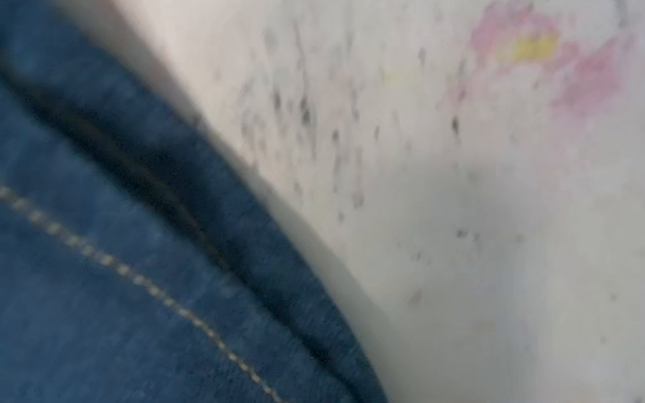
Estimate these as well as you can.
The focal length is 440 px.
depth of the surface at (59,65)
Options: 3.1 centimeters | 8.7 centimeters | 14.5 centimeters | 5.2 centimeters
8.7 centimeters
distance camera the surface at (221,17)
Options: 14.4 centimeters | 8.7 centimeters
8.7 centimeters
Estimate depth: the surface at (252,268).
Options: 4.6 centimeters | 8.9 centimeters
8.9 centimeters
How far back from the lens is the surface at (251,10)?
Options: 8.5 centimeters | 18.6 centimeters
8.5 centimeters
